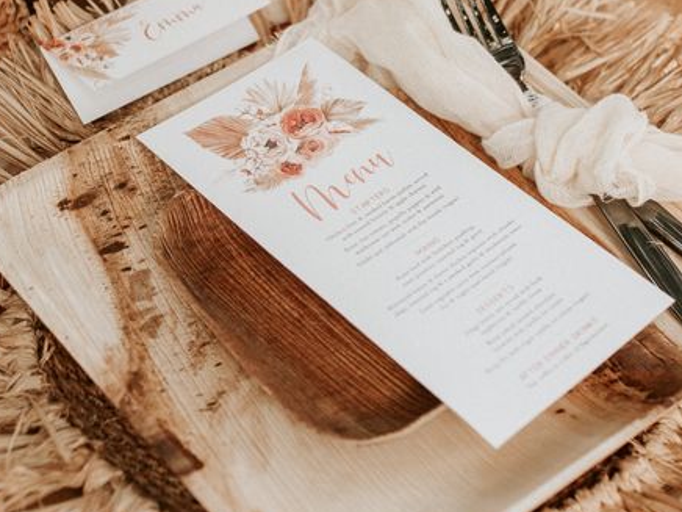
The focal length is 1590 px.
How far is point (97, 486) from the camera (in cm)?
60.1
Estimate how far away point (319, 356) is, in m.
0.608
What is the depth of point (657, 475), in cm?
60.9
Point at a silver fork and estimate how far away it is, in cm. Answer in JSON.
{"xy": [612, 210], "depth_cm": 65.2}
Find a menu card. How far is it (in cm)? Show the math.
Location: (407, 235)
Edges: (205, 99), (599, 362)
Size in the image = sqrt((599 - 205)**2 + (362 - 99)**2) = 474 px
Actual size ~ 18.8 cm
Depth = focal length * actual size / size in the image = 1590 * 18.8 / 474 = 63.1 cm
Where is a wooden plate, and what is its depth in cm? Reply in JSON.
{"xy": [279, 453], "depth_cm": 58.8}
